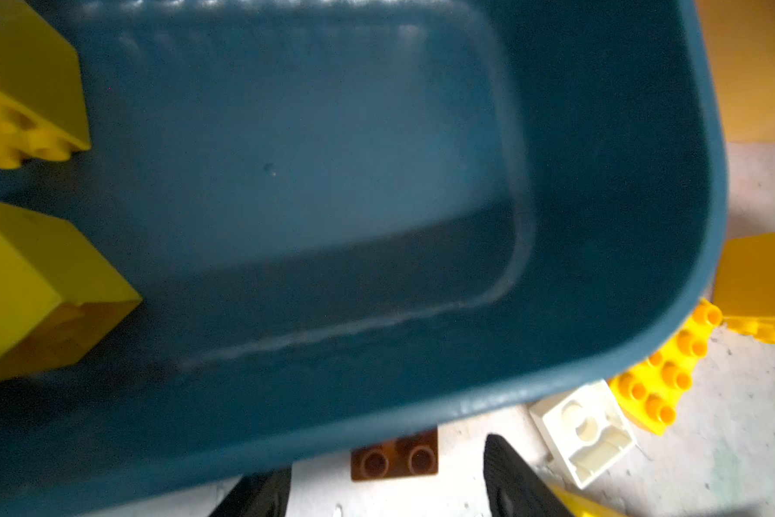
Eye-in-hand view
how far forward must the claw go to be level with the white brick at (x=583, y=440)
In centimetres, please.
2.0 cm.
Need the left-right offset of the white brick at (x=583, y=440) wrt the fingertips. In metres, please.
Right 0.085 m.
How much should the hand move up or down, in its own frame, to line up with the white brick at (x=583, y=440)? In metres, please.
Down 0.027 m.
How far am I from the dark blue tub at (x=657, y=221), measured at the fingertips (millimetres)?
102 mm.
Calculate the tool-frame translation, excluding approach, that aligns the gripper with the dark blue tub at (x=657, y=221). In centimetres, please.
Right 7.7 cm / up 6.3 cm.
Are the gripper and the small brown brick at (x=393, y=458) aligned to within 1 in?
Yes.
